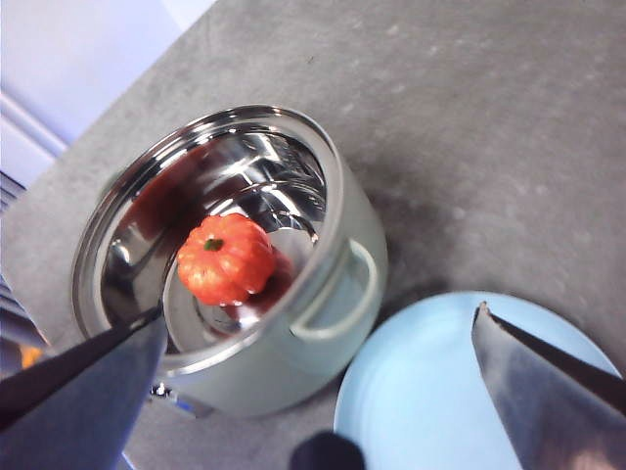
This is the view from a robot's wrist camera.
From where the picture was taken, the spot at pixel (5, 219) is about 71.9 cm away.
The depth at the pumpkin located at (225, 259) is 35.1 cm.
The segment joining the pumpkin located at (225, 259) and the spot at pixel (533, 47) has a length of 40.5 cm.
The camera sees the spot at pixel (58, 222) at a depth of 65.6 cm.
Between the spot at pixel (374, 315) and the spot at pixel (215, 153), the more distant from the lens is the spot at pixel (215, 153).
In the comparison between the spot at pixel (535, 446) and the spot at pixel (533, 47), the closer to the camera is the spot at pixel (535, 446).
The vector from the spot at pixel (548, 189) to the spot at pixel (5, 219) has a length of 78.5 cm.
